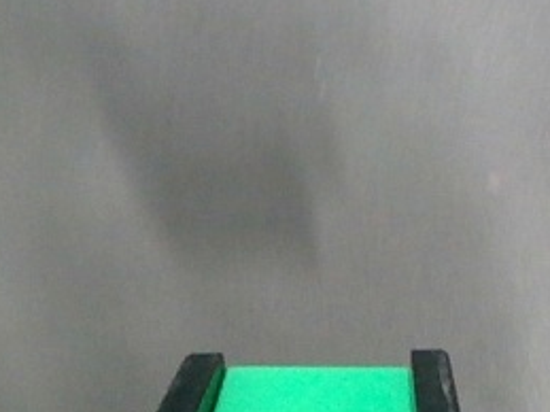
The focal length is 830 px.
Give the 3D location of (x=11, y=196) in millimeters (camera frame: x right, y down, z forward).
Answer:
(-69, -3, 226)

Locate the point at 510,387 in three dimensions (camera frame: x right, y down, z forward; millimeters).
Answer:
(64, 49, 222)

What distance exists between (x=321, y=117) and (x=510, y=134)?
0.159 ft

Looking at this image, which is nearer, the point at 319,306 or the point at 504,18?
the point at 504,18

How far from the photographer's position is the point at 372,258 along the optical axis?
21.7 centimetres

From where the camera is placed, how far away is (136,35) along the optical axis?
0.688ft

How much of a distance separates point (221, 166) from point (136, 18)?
0.142 ft

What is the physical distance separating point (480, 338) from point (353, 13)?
9.2cm

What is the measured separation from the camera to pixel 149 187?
0.723 ft

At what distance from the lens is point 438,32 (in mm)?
199

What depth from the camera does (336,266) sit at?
219mm

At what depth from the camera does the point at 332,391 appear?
15.4 cm

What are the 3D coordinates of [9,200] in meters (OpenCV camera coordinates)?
(-0.069, -0.002, 0.226)

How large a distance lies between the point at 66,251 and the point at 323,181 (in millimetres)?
71

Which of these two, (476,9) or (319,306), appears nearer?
(476,9)

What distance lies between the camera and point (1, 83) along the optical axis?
0.714 feet

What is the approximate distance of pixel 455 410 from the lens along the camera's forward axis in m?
0.14

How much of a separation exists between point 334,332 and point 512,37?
0.298 ft

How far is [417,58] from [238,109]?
1.86 inches

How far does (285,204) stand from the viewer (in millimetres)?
217
